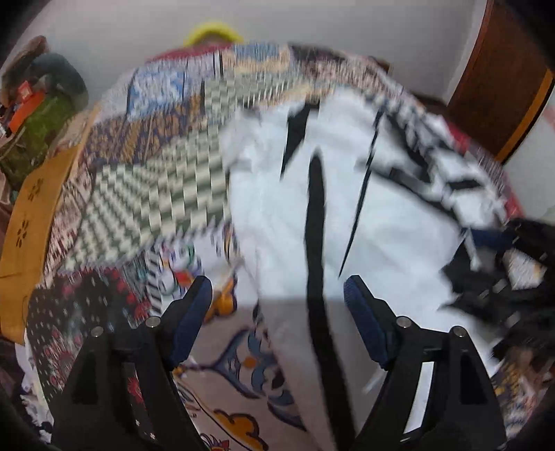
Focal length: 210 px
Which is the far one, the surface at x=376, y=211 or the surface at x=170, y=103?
surface at x=170, y=103
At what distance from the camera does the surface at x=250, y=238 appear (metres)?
0.132
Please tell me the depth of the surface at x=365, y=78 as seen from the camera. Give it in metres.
0.386
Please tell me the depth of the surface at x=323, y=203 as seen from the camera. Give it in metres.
0.131
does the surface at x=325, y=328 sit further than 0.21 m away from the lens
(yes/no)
no
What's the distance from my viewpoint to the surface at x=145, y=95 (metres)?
0.324
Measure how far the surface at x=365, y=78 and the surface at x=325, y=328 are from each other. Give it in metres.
0.520
